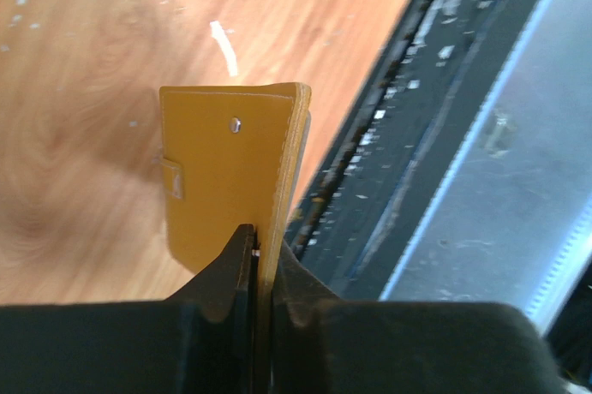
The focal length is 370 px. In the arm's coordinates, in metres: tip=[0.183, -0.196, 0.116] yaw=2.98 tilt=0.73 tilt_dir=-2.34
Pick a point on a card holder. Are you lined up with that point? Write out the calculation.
Card holder: at (224, 170)
Spot straight below the gripper: (189, 176)
Gap right in the picture ≈ -0.010 m, after correcting for the viewing angle (in raw pixels, the point is right of the landing spot)
Gap up in the picture ≈ 0.027 m
Picture right, in the arm's axes = (cos(yaw), sin(yaw)) = (cos(2.98), sin(2.98)) = (-0.987, 0.161)
Picture up, in the arm's axes = (-sin(yaw), cos(yaw)) = (-0.161, -0.987)
Move = gap right · picture right + gap up · picture up = -0.010 · (-0.987, 0.161) + 0.027 · (-0.161, -0.987) = (0.006, -0.028) m
Target = tip + move = (0.183, -0.196) + (0.006, -0.028) = (0.189, -0.224) m
Distance to move = √(0.006² + (-0.028)²) = 0.029 m
Lined up (within 0.02 m)? 0.029 ≥ 0.02, so no
